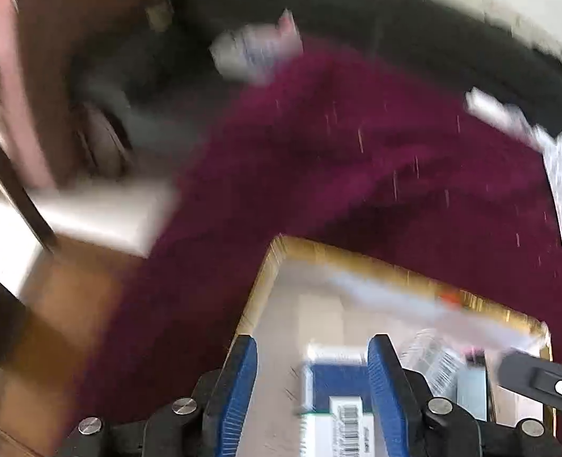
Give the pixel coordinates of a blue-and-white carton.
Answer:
[338,413]

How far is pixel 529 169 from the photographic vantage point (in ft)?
1.226

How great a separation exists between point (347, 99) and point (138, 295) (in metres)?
0.310

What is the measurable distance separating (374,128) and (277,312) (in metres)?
0.240

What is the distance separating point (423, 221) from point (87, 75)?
1007 mm

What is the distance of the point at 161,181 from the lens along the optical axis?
1.065m

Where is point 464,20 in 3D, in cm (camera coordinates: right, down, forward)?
(66.0, -81.3, 89.2)

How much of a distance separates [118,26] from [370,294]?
1.174 m

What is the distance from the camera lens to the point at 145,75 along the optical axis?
2.733ft

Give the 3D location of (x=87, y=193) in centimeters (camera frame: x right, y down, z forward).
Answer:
(-73.7, -14.9, 107.0)

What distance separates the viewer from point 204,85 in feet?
3.154

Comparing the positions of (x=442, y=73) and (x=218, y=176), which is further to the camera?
(x=442, y=73)

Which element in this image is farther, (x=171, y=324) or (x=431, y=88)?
(x=431, y=88)

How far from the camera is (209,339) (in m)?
0.168

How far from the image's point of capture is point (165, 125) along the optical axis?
0.865 m

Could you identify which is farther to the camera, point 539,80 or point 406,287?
point 539,80

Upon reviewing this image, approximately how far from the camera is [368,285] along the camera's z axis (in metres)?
0.184

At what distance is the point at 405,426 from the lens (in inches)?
2.51
